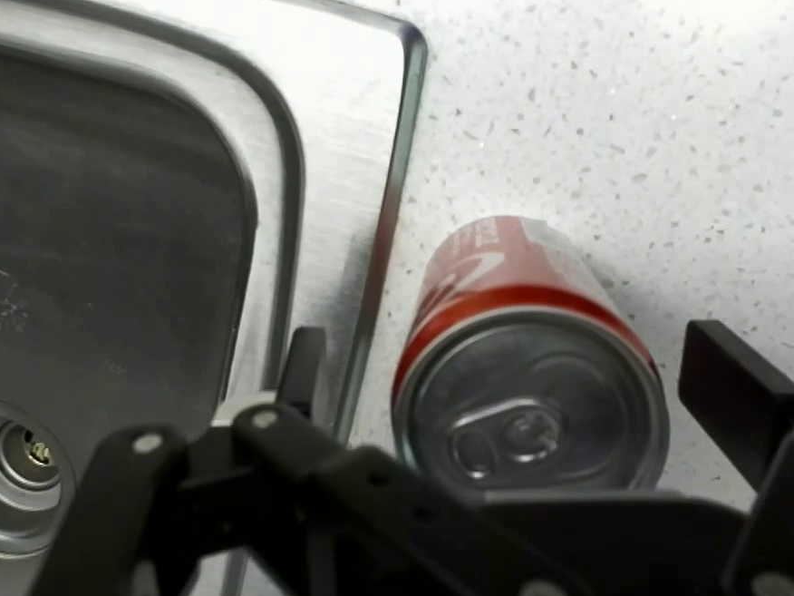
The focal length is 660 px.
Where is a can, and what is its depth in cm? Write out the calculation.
Location: (528, 411)
Endpoints: (397, 367), (645, 346)
Size in the image = sqrt((645 - 397)**2 + (367 - 346)**2) = 249 px
Real size ~ 5.0 cm
Distance = focal length * real size / size in the image = 660 * 5.0 / 249 = 13.3 cm
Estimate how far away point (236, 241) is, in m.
0.370
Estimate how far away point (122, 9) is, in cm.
22.2
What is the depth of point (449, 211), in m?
0.226
